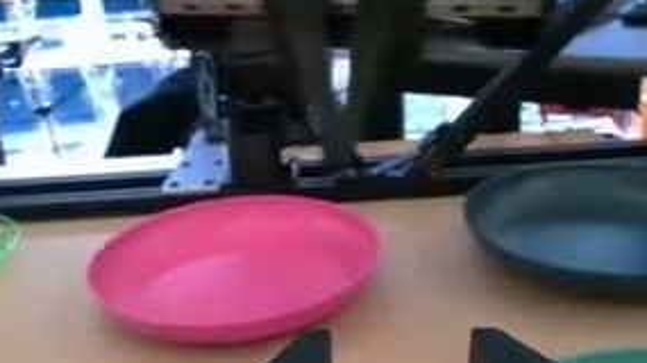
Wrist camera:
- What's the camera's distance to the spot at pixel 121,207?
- ~623 millimetres
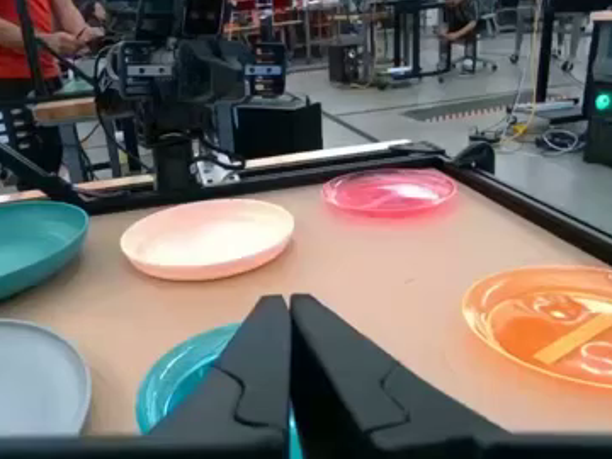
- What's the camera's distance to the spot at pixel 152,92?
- ~589 millimetres
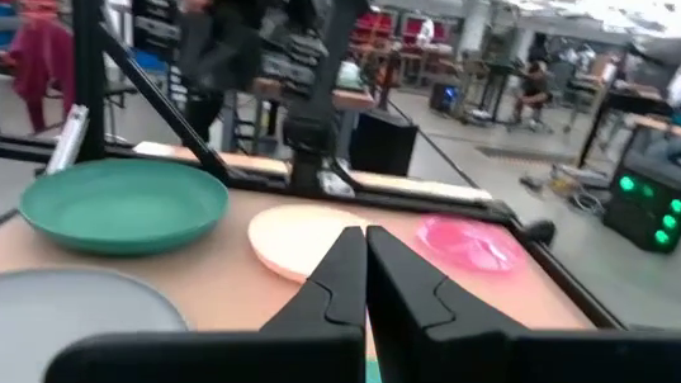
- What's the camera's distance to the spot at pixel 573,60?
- ~4674 millimetres
